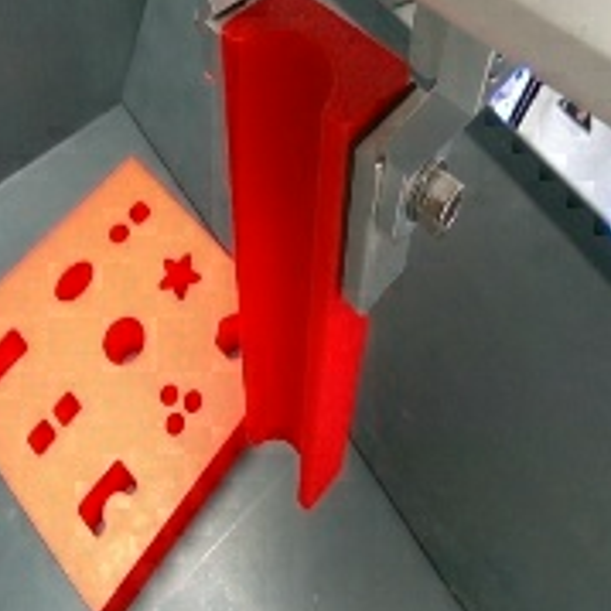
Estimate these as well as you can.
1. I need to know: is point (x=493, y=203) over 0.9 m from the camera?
no
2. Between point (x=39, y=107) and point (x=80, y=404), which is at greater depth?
point (x=39, y=107)
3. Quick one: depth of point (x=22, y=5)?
0.514 m
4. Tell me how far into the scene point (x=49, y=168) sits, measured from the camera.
0.582 m
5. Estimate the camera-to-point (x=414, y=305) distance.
0.437 m
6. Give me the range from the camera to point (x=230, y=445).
0.434 m
